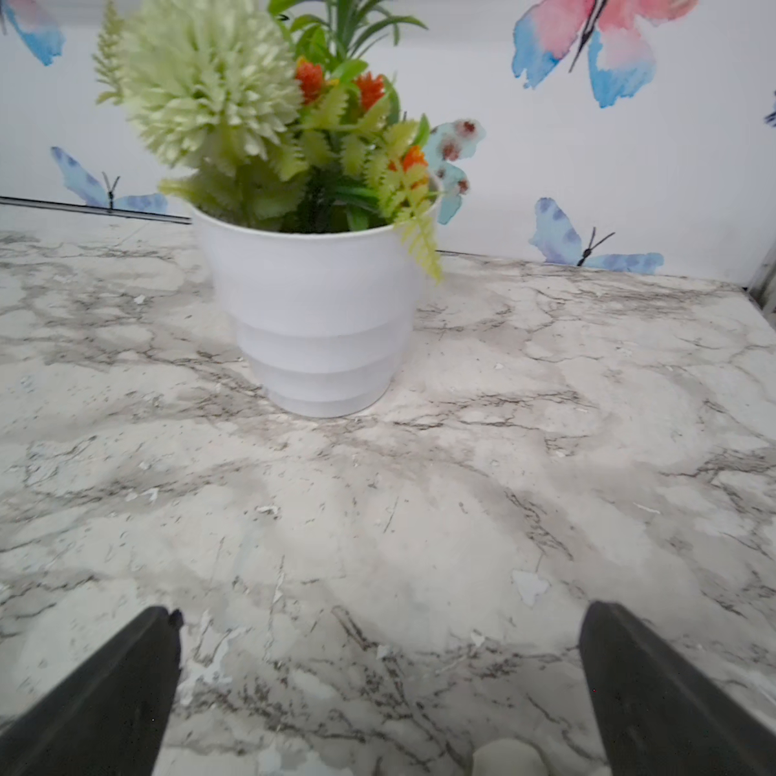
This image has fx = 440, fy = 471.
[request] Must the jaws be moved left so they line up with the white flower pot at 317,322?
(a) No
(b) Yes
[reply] b
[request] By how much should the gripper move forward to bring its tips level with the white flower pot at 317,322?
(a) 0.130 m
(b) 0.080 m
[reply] a
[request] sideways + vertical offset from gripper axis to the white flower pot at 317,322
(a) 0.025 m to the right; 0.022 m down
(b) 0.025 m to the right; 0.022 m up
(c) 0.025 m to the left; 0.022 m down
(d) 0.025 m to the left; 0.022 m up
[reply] d
